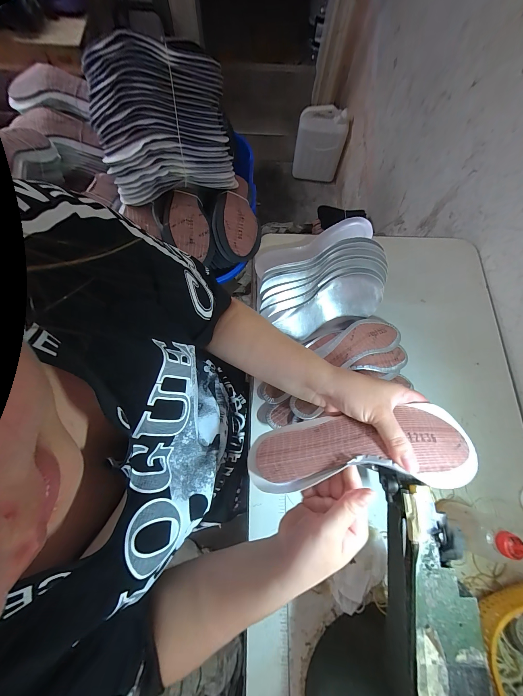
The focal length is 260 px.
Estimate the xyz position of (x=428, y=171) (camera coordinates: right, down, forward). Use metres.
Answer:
(0.492, -0.519, 0.767)

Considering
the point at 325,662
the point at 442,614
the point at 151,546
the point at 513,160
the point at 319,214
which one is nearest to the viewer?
the point at 151,546

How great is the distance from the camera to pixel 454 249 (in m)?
0.583

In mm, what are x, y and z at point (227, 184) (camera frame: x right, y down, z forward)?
(-77, -368, 586)

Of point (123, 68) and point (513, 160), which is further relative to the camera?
point (513, 160)

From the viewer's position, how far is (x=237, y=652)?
0.963 meters

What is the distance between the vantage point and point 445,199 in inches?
27.06

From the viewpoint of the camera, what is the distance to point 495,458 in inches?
19.19

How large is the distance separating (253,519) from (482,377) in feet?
1.697

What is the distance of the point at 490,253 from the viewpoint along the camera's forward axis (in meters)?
0.565

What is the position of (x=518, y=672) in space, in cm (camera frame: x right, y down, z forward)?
(34.8, 43.9, 35.2)

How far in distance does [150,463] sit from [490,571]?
1.879 feet

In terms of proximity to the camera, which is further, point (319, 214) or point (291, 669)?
point (319, 214)

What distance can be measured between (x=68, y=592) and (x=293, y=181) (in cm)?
190.7

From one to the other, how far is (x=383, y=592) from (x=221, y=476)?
0.315 m

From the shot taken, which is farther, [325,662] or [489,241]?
[489,241]

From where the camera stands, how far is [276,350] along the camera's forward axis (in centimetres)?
34.5

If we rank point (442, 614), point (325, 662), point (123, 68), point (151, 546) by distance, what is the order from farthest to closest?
point (123, 68) → point (325, 662) → point (442, 614) → point (151, 546)

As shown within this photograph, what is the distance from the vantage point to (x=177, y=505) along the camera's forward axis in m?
0.260

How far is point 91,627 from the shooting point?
184 mm

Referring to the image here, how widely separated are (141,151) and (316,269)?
0.386 meters

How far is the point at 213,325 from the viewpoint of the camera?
0.381 meters

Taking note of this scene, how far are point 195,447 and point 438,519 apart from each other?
28.3cm
